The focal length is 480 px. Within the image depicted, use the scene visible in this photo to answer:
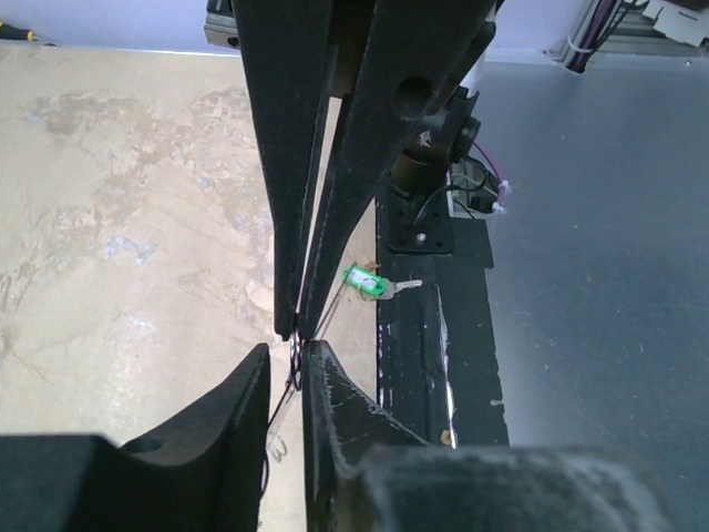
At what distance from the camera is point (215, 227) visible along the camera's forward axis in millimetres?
520

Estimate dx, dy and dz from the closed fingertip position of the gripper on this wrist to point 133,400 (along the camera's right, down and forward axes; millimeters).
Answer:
(-178, 95, 262)

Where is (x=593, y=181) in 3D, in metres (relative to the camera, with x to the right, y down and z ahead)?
(0.292, -0.104, 0.606)

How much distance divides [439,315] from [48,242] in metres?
0.42

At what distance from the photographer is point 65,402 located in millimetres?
401

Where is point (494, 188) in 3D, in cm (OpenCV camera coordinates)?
(16.3, -9.0, 57.3)

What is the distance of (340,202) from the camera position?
11.2cm

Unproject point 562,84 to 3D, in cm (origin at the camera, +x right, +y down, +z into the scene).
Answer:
(29.8, -26.1, 70.8)

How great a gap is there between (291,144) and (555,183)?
1.842 feet

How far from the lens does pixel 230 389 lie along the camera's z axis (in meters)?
0.10

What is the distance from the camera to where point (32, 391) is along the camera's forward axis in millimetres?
403

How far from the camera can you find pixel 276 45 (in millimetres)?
89

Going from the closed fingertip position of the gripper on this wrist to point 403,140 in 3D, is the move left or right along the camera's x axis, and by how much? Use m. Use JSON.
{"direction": "right", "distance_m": 0.030}

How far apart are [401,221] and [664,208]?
1.050ft

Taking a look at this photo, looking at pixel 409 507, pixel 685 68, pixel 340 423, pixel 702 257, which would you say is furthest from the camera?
pixel 685 68

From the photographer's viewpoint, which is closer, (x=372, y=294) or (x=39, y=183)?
(x=372, y=294)

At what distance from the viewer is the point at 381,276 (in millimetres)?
504

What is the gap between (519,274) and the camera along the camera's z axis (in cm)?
51.8

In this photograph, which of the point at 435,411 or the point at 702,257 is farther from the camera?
the point at 702,257

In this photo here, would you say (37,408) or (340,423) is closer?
(340,423)

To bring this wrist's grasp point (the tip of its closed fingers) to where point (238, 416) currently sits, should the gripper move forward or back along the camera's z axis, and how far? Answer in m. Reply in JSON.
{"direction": "back", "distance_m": 0.060}

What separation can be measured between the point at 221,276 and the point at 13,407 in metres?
0.22

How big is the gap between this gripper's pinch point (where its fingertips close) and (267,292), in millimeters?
343

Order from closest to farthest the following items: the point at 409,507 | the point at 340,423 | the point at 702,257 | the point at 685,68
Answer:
the point at 409,507, the point at 340,423, the point at 702,257, the point at 685,68

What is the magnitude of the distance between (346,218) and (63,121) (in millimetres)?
631

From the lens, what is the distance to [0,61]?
64.3 centimetres

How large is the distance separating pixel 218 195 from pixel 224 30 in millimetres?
422
